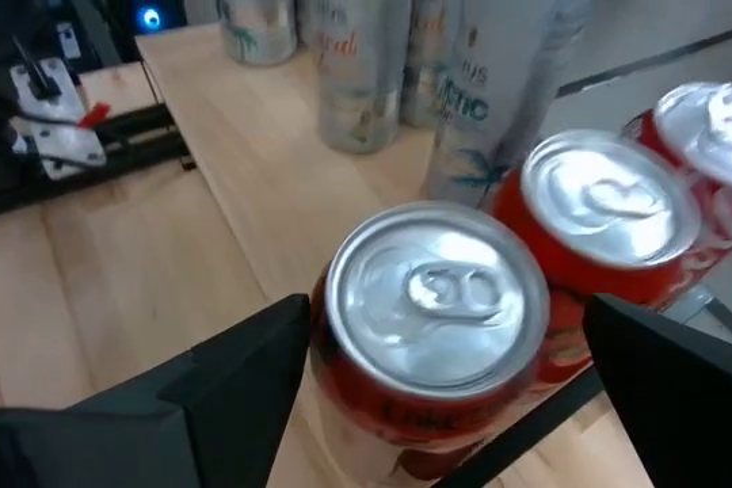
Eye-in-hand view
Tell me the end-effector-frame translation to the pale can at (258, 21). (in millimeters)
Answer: That's 127mm to the left, 93mm up and 262mm forward.
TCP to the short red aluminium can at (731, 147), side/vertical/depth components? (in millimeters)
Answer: 101mm to the right, 32mm up and 60mm forward in the gripper frame.
